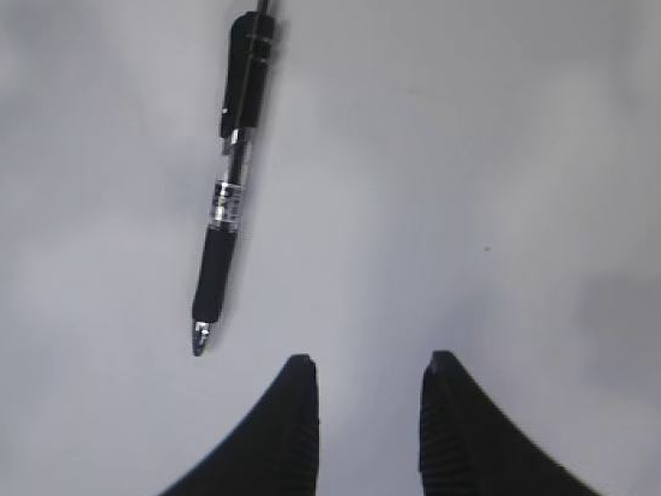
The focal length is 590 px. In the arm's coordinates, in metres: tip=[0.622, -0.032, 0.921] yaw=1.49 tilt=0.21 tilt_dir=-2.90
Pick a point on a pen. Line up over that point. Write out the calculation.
Pen: at (252, 30)
Going straight down, the gripper lands at: (379, 240)
Error right in the image: about -0.049 m
Error up in the image: about 0.081 m
Image right, in the arm's axes = (cos(yaw), sin(yaw)) = (cos(1.49), sin(1.49)) = (0.081, 0.997)
Image up, in the arm's axes = (-sin(yaw), cos(yaw)) = (-0.997, 0.081)
Move = error right * image right + error up * image up = -0.049 * (0.081, 0.997) + 0.081 * (-0.997, 0.081) = (-0.085, -0.042) m
New position = tip + move = (0.622, -0.032) + (-0.085, -0.042) = (0.537, -0.074) m
Length of the move = sqrt((-0.085)^2 + (-0.042)^2) = 0.095 m
Lined up already (within 0.02 m)? 0.095 >= 0.02, so no
